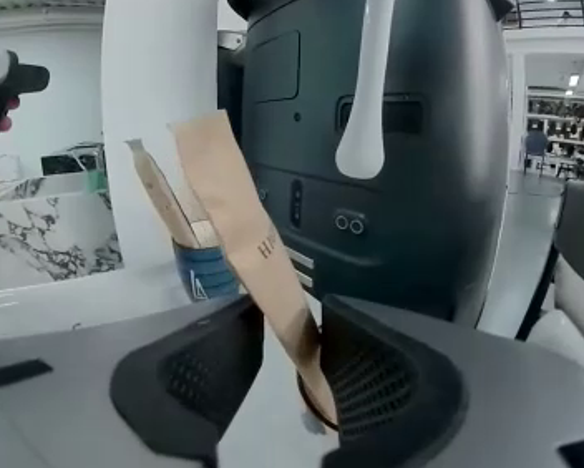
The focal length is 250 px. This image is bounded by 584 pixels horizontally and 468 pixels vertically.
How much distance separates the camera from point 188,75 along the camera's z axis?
431 mm

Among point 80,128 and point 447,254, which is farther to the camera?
point 80,128

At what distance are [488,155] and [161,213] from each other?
16.32 inches

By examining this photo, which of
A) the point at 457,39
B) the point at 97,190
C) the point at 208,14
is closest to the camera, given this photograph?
the point at 457,39

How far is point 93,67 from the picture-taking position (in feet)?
8.387

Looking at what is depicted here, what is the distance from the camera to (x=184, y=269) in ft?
0.867

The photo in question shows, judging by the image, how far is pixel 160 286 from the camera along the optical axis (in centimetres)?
31.7

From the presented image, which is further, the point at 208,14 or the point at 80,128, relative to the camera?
the point at 80,128

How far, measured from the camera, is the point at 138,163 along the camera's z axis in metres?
0.200

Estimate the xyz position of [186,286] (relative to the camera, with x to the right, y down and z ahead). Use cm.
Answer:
(-11.7, 6.2, 27.8)

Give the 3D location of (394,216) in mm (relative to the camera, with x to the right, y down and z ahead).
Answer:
(138, -20, 328)

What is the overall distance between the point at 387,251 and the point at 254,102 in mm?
392

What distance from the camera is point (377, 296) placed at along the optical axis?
1.290ft

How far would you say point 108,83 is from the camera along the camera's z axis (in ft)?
1.153

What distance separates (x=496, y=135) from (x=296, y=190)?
1.123ft

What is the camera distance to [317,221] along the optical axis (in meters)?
0.429

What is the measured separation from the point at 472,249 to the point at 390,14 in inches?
13.53
